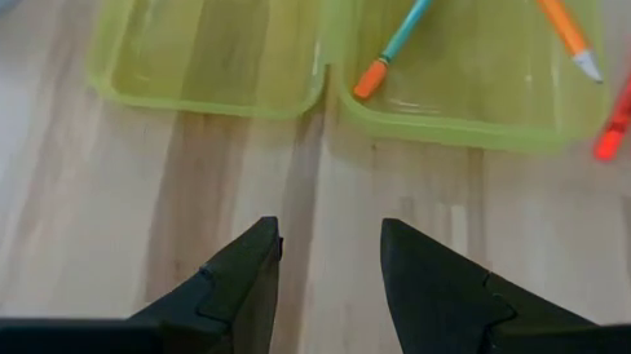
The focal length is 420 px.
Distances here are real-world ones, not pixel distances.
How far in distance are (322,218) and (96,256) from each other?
0.402ft

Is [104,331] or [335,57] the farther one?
[335,57]

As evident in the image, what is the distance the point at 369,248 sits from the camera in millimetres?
233

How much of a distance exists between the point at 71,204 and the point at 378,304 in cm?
17.4

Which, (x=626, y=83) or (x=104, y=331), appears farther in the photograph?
(x=626, y=83)

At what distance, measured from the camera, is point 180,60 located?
25.4 cm

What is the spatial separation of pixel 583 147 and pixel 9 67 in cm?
35.4

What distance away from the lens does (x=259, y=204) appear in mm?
233

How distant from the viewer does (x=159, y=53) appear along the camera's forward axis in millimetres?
254

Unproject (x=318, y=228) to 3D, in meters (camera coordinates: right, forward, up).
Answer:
(0.002, 0.233, -0.028)

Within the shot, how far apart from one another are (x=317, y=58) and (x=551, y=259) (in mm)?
180

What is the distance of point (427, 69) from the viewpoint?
0.874ft

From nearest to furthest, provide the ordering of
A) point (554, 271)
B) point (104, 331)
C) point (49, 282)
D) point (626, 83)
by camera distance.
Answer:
point (104, 331), point (49, 282), point (554, 271), point (626, 83)

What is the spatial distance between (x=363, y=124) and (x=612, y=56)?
0.615ft

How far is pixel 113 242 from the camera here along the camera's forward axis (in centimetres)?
22.0

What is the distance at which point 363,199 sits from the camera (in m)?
0.240

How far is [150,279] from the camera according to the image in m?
0.217

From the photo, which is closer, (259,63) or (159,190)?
(159,190)

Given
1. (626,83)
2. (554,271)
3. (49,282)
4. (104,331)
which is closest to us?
(104,331)

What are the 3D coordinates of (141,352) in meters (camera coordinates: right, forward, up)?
(-0.014, 0.034, -0.014)

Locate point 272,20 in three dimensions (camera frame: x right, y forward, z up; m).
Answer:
(-0.028, 0.268, 0.102)

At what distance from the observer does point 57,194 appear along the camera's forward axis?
0.224m

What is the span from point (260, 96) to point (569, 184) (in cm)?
19.2
